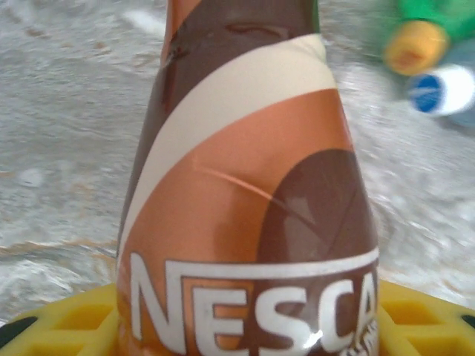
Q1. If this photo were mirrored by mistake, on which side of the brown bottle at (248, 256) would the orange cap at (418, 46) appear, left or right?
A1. Left.

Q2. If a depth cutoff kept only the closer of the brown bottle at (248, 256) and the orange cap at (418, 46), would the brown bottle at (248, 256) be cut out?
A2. No.

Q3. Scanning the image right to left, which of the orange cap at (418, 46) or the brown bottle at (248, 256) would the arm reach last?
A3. The brown bottle.

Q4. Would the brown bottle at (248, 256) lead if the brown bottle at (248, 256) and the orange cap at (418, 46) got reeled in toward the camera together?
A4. Yes.

